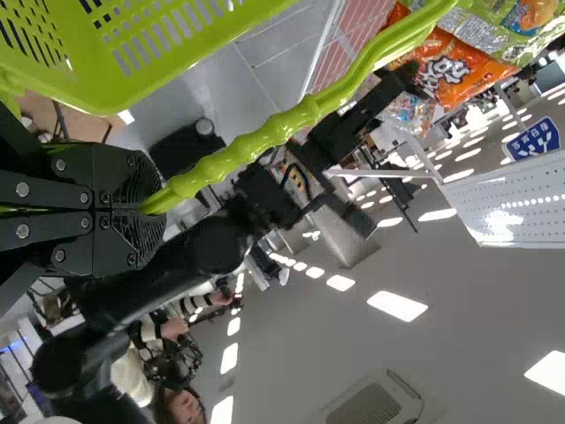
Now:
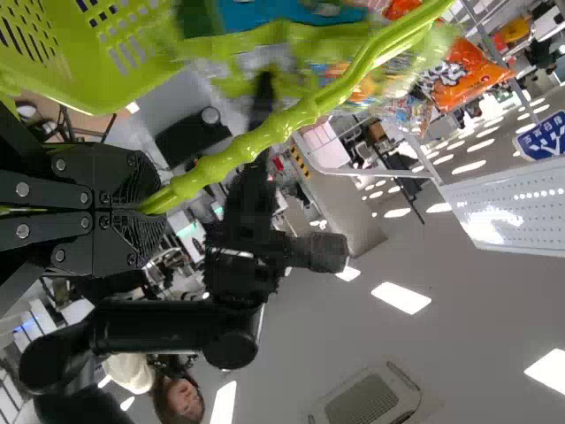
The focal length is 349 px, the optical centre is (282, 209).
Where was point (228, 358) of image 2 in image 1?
moved
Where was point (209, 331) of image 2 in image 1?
moved
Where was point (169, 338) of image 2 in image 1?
moved
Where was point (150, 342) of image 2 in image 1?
moved
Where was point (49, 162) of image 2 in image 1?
on the gripper
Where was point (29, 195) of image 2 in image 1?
on the gripper
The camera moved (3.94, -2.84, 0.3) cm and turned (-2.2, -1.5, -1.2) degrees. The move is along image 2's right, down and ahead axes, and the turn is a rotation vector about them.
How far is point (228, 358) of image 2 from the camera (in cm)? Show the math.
Match in image 1: it moved, so can't triangulate
Depth by eye ≈ 45.1 cm
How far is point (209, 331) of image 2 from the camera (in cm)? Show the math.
Match in image 1: it moved, so can't triangulate
Depth by eye ≈ 45.1 cm
